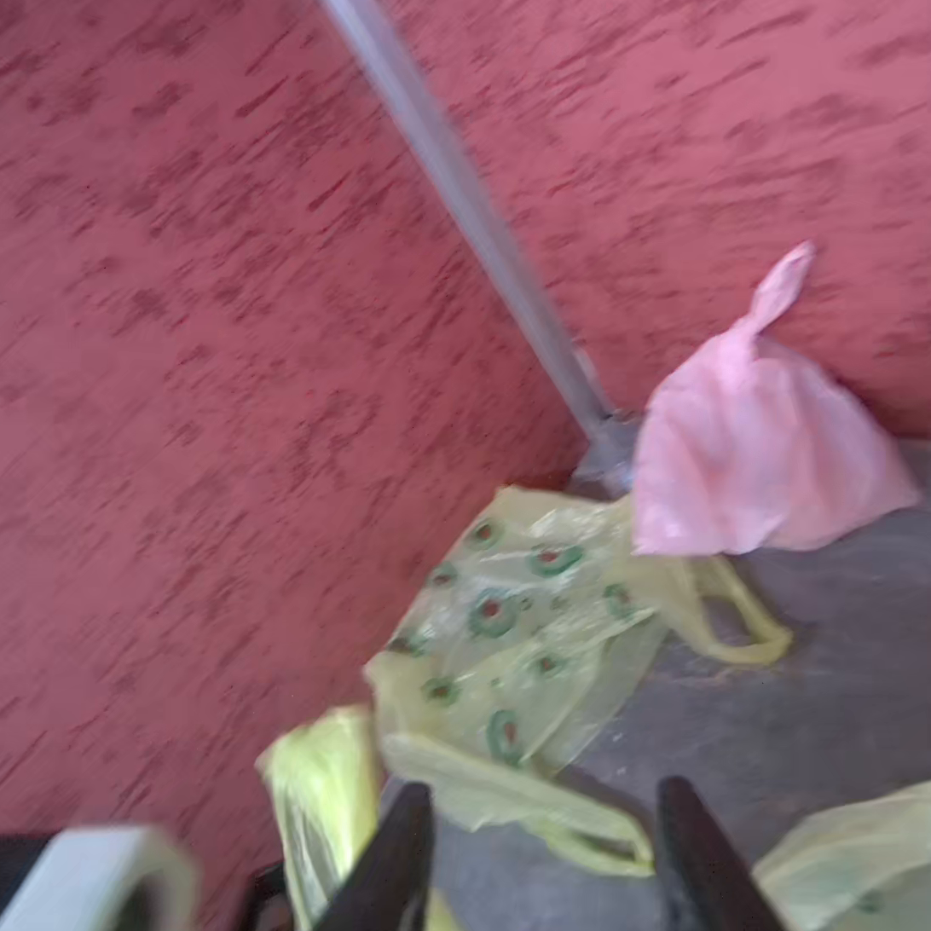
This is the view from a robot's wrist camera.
The plastic bag at (769, 461) — left of the gripper or not? No.
Tell me how much farther the gripper must advance to line up with the plastic bag at (769, 461). (in millimeters) Digits only. 384
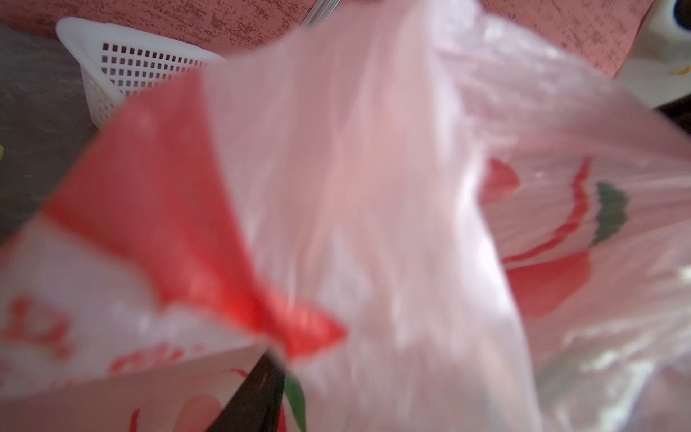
The white basket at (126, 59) — left of the gripper or not? Yes.
Tell me how much farther the gripper must advance to line up with the white basket. (in millimeters) Digits only. 307
